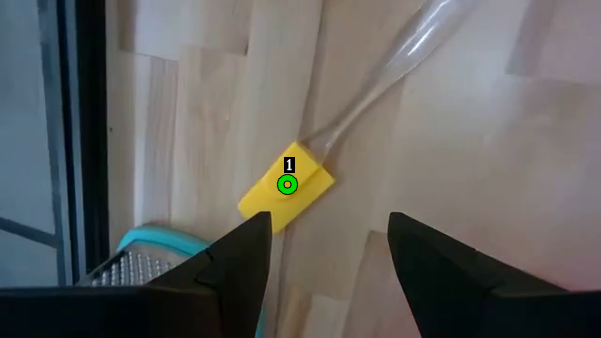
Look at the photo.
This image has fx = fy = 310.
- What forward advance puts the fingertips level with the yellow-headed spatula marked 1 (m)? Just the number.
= 0.066
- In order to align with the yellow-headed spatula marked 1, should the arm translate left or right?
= left
